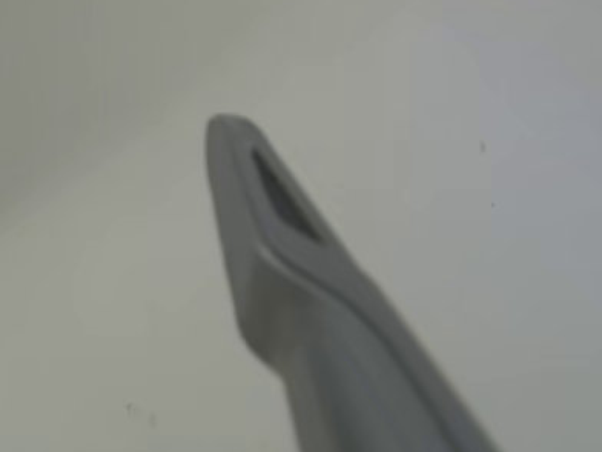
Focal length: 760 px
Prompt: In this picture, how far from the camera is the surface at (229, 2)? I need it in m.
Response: The depth is 0.651m.

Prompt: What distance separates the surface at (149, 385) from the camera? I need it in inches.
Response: Estimated at 18.5in.

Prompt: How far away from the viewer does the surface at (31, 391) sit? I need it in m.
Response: I'd say 0.443m.

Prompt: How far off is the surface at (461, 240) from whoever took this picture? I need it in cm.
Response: It's about 59.0cm away.

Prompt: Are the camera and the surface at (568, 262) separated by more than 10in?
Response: Yes.

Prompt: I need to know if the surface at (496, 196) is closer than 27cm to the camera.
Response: No.

